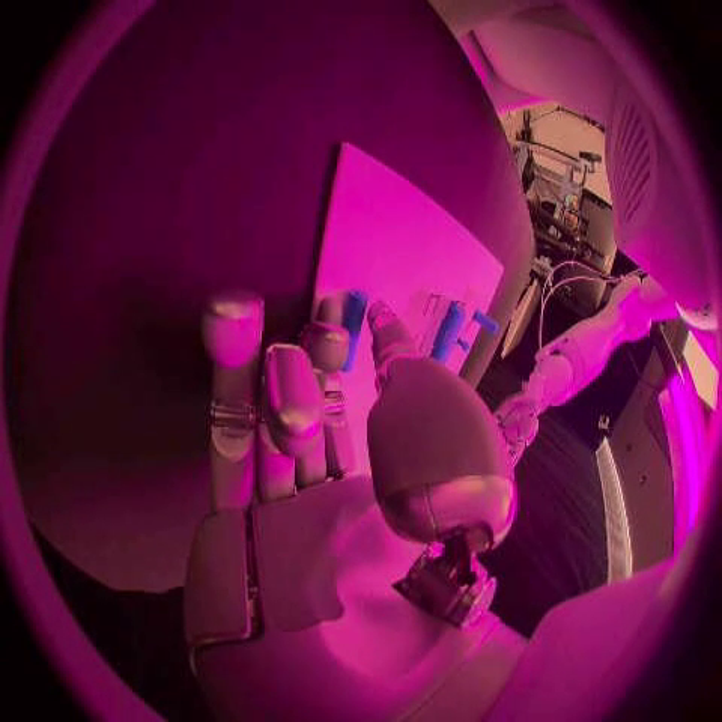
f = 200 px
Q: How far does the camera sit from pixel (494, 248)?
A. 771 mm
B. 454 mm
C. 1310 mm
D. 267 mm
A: D.
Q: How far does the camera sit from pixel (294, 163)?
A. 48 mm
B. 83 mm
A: B.
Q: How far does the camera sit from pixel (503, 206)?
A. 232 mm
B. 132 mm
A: A.
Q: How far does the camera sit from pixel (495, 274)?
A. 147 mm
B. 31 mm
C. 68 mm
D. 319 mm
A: D.
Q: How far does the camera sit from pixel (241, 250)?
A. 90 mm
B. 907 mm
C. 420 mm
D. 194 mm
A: A.
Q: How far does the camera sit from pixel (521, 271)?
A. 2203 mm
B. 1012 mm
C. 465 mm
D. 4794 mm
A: C.
